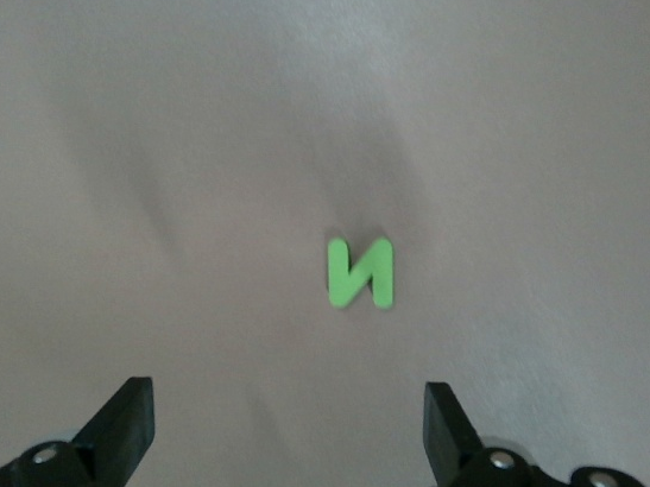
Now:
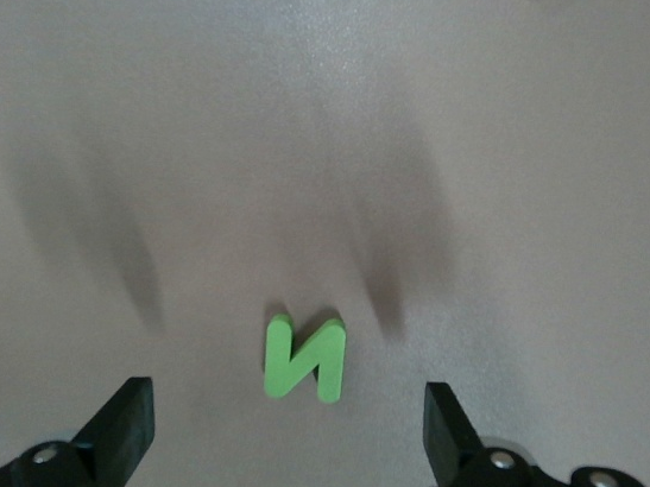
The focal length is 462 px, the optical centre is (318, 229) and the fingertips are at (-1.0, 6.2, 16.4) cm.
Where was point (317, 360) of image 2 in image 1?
[371, 272]
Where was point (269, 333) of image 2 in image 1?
[329, 252]
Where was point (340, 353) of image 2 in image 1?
[389, 264]
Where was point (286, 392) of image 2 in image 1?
[348, 300]
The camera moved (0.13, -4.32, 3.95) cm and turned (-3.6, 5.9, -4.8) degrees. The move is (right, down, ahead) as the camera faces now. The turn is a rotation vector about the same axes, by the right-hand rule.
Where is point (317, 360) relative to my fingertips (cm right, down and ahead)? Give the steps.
Same point in image 1: (371, 272)
Lens distortion: small
Corrected for the turn = (371, 272) rotated by (3.6, -5.9, 4.8) degrees = (321, 245)
Disparity in y = 245 − 360 = -115 px
Pixels from centre = 245 − 229 = 16 px
Depth = (focal length × move down − pixels from centre × move ahead) / disparity = (462 × (-4.32) − 16 × 3.95) / (-115) = (-1995.84 − 63.2) / (-115) = -2059.04 / (-115) = 17.9 cm
Right of the camera = (x − centre x) × depth / focal length = (317 − 318) × 17.9 / 462 = 0.0 cm
Down from the camera = (y − centre y) × depth / focal length = (360 − 229) × 17.9 / 462 = 5.1 cm
From the fingertips = (right, down, depth) − fingertips = (0.0, 5.1, 17.9) − (-1.0, 6.2, 16.4) = (1.0, -1.1, 1.5) cm
Would closing now pinch that exact spot? no
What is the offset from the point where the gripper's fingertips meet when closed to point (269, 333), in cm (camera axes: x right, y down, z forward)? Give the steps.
Same point in image 1: (329, 252)
Lens distortion: small
Corrected for the turn = (329, 252) rotated by (3.6, -5.9, 4.8) degrees = (281, 222)
Disparity in y = 222 − 333 = -111 px
Pixels from centre = 222 − 229 = -7 px
Depth = (focal length × move down − pixels from centre × move ahead) / disparity = (462 × (-4.32) − (-7) × 3.95) / (-111) = (-1995.84 − (-27.65)) / (-111) = -1968.19 / (-111) = 17.7 cm
Right of the camera = (x − centre x) × depth / focal length = (269 − 318) × 17.7 / 462 = -1.9 cm
Down from the camera = (y − centre y) × depth / focal length = (333 − 229) × 17.7 / 462 = 4.0 cm
From the fingertips = (right, down, depth) − fingertips = (-1.9, 4.0, 17.7) − (-1.0, 6.2, 16.4) = (-0.9, -2.2, 1.3) cm
Would closing now pinch that exact spot? no
